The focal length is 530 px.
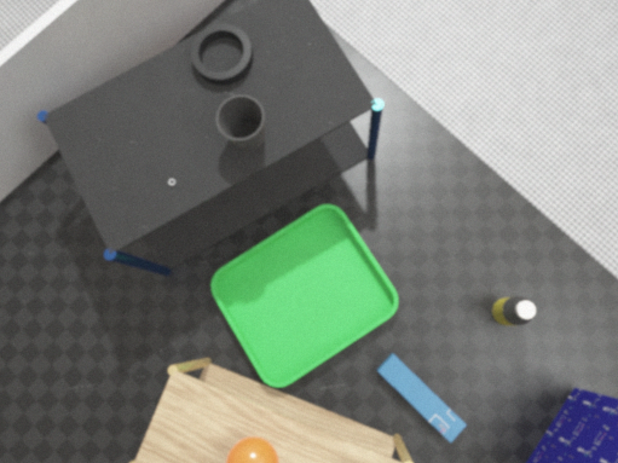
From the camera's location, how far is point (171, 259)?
3.663 feet

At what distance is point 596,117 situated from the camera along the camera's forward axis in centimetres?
196.8

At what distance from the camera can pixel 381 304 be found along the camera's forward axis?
1.072 metres

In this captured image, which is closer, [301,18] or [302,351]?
[301,18]

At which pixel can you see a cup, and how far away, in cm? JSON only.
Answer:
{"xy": [242, 121], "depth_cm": 87.0}

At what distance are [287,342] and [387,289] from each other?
8.94 inches

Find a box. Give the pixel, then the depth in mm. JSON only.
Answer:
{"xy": [601, 451], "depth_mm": 801}

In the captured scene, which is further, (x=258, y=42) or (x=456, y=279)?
(x=456, y=279)

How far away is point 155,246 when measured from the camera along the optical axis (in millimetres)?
1124

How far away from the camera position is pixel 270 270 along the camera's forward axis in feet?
3.611

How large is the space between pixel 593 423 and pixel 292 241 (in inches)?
24.77

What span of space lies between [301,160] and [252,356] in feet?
1.356

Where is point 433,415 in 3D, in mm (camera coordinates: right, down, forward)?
(232, 341, 994)

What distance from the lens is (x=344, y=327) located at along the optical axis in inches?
42.10

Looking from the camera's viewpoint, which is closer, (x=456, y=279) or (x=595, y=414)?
(x=595, y=414)

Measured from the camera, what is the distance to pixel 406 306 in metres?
1.070

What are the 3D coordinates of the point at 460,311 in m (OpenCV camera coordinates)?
(0.302, 0.159, 1.060)

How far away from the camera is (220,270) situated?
1.073 meters

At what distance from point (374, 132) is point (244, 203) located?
32.3 cm
